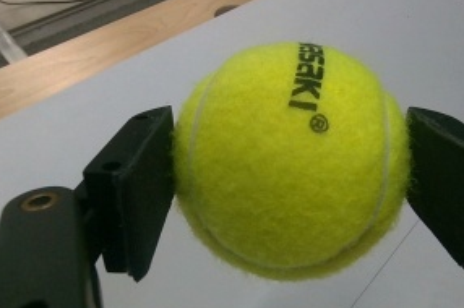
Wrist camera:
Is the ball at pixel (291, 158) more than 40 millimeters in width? Yes.
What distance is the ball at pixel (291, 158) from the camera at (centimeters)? ~8.6 centimeters.
